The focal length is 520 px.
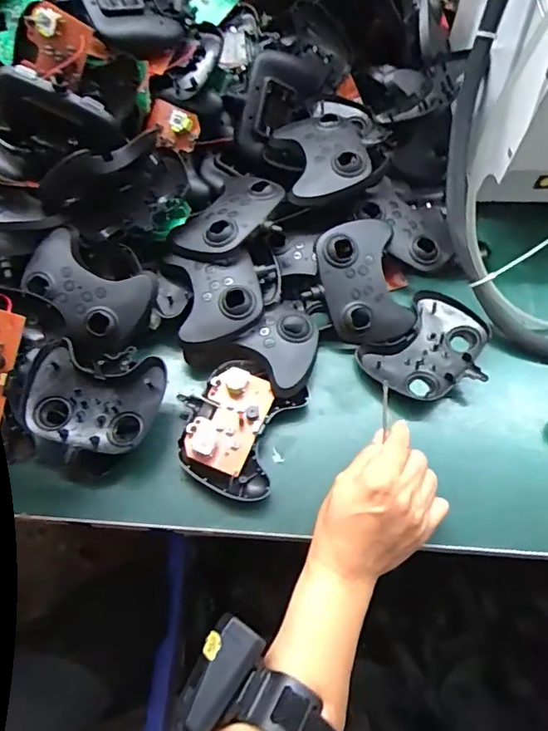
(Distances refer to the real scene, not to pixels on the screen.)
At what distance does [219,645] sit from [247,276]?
11.99 inches

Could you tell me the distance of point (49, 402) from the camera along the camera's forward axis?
1.503ft

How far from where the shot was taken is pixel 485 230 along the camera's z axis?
0.570m

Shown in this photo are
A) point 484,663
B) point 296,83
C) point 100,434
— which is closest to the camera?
point 100,434

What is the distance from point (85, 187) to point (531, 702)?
844mm

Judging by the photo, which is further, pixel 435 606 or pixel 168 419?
pixel 435 606

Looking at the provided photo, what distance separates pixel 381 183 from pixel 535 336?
223mm

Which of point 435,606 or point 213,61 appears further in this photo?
point 435,606

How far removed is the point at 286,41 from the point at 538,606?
813 mm

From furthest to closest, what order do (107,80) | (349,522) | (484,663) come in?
(484,663)
(107,80)
(349,522)

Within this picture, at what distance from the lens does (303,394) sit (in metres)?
0.467

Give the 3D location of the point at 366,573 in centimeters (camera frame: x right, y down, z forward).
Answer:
(7.0, 15.7, 39.2)

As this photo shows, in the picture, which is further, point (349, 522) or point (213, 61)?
point (213, 61)

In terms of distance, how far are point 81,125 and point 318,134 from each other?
0.757ft

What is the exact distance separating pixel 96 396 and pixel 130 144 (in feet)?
0.785

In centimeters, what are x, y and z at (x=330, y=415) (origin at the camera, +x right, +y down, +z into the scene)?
(5.1, 4.6, 47.6)

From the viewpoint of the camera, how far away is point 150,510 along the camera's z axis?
0.440 meters

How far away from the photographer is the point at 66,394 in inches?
17.98

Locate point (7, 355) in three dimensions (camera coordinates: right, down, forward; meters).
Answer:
(-0.187, -0.007, 0.364)

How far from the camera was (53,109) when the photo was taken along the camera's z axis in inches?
18.21

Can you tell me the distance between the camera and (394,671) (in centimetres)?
75.2

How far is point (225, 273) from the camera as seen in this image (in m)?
0.486

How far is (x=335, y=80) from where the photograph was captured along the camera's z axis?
0.595m
